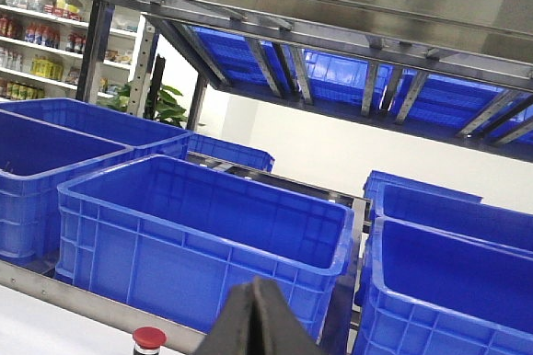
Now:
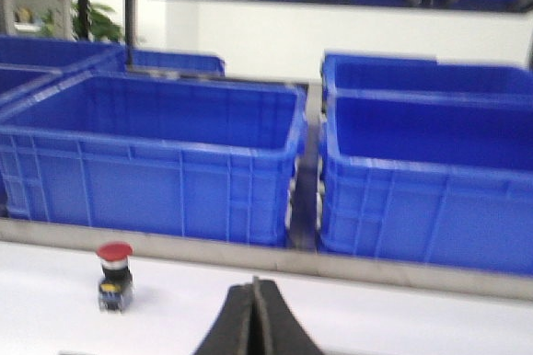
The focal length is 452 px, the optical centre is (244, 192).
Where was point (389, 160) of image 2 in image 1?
[428, 296]
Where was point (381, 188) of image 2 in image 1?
[422, 328]
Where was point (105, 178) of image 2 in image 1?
[153, 259]
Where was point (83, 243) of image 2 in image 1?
[115, 316]
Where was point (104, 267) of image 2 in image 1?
[136, 351]
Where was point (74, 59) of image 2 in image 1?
[144, 136]
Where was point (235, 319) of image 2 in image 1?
on the gripper
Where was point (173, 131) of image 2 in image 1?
[220, 222]
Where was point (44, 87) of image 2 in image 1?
[115, 159]
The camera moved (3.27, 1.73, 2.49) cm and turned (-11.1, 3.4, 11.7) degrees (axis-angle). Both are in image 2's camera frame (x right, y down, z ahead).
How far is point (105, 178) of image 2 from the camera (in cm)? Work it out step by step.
Same point in image 1: (153, 259)
Lens distortion: small
With the camera's turn undone = (153, 259) rotated by (11.1, -3.4, -11.7) degrees = (133, 192)
Parallax in x = 133 - 105 = 28 px
Pixels from centre = 133 - 244 = -111 px
Depth = (focal length * move right - pixels from centre * move ahead) / parallax = (452 * 3.27 - (-111) * 2.49) / 28 = (1478.04 - (-276.39)) / 28 = 1754.43 / 28 = 62.7 cm
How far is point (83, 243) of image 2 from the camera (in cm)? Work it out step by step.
Same point in image 1: (115, 316)
Lens distortion: small
With the camera's turn undone = (115, 316) rotated by (11.1, -3.4, -11.7) degrees = (110, 253)
Parallax in x = 110 - 83 = 27 px
Pixels from centre = 110 - 244 = -134 px
Depth = (focal length * move right - pixels from centre * move ahead) / parallax = (452 * 3.27 - (-134) * 2.49) / 27 = (1478.04 - (-333.66)) / 27 = 1811.7 / 27 = 67.1 cm
